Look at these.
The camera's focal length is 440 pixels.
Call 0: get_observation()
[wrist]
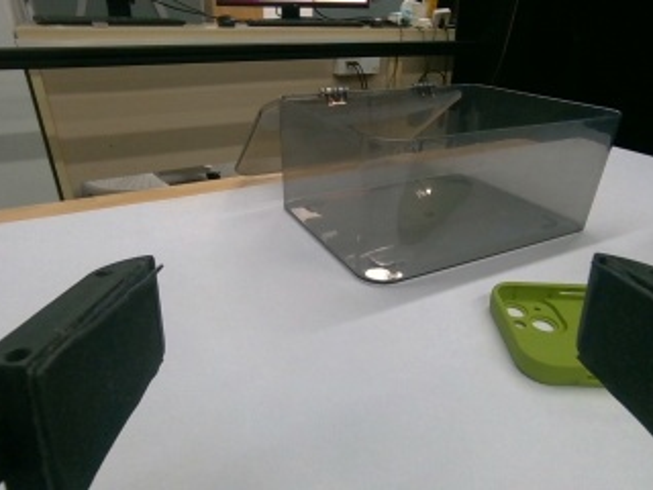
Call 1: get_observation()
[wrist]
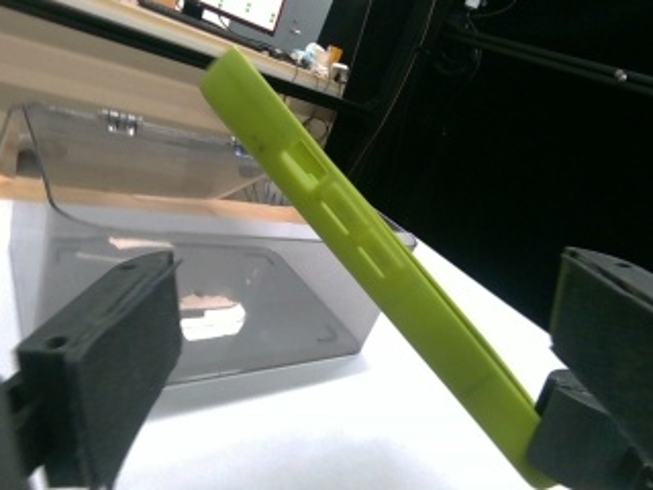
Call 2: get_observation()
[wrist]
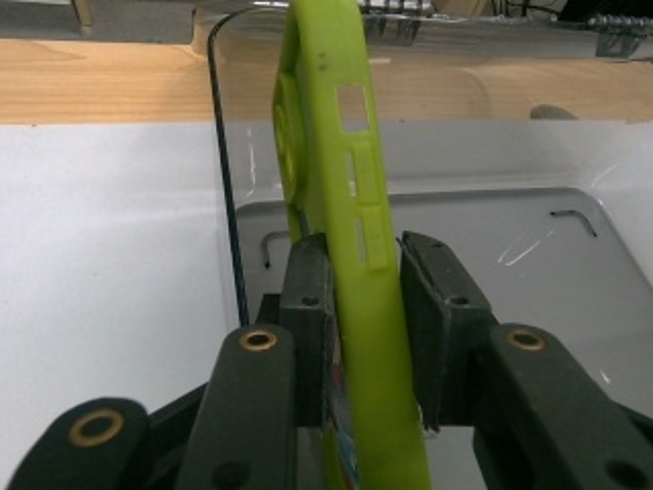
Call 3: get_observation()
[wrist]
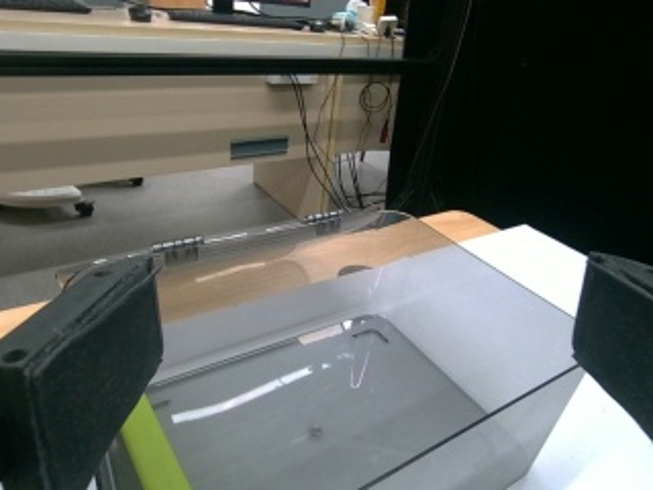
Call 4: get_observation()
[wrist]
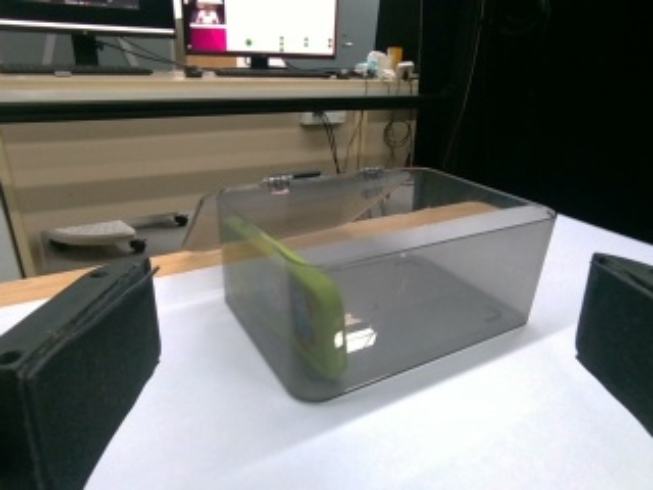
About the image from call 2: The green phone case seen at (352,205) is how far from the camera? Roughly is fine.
3 inches.

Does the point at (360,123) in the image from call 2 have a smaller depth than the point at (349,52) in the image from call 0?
Yes.

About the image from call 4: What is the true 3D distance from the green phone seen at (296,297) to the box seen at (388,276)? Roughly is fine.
2 inches.

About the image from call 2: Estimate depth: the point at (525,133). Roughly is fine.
11 inches.

